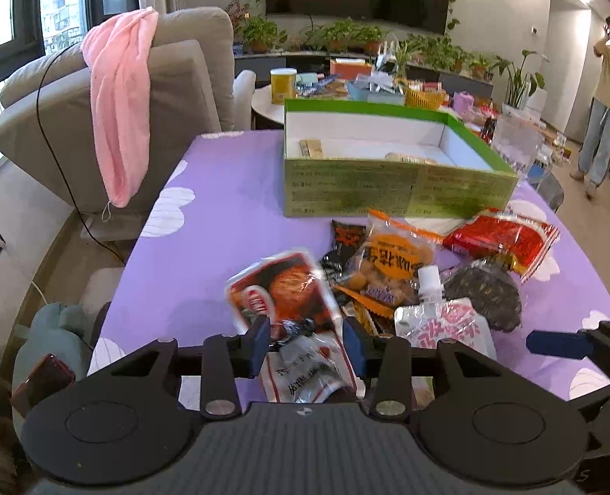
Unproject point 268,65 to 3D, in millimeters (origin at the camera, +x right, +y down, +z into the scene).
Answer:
(-281, -1439, 1956)

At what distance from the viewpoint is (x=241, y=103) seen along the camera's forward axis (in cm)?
76.3

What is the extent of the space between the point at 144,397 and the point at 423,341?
16.3cm

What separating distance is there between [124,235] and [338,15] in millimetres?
2313

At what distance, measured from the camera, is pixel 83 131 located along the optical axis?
1.266ft

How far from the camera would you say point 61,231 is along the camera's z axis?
933 millimetres

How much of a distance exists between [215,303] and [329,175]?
15.3 cm

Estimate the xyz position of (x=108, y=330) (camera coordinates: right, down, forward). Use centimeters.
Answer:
(-16.5, 6.8, 19.5)

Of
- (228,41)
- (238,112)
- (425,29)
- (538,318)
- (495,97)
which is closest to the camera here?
(538,318)

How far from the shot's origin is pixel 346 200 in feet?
0.95

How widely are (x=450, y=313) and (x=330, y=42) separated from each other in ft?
8.00

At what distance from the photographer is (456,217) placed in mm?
311

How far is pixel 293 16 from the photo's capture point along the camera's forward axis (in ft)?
5.98

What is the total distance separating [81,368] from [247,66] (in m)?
2.26

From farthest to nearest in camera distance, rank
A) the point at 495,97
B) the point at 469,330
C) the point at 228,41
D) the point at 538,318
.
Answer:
the point at 495,97, the point at 228,41, the point at 538,318, the point at 469,330

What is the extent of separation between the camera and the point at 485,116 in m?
0.87

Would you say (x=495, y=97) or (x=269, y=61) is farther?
(x=495, y=97)

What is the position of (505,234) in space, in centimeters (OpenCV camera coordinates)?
(18.6, -1.3, 22.3)

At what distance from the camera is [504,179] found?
271 millimetres

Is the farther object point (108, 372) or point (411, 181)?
point (411, 181)

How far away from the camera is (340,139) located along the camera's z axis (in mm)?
441

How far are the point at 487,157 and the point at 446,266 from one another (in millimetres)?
195

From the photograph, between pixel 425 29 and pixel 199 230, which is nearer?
pixel 199 230
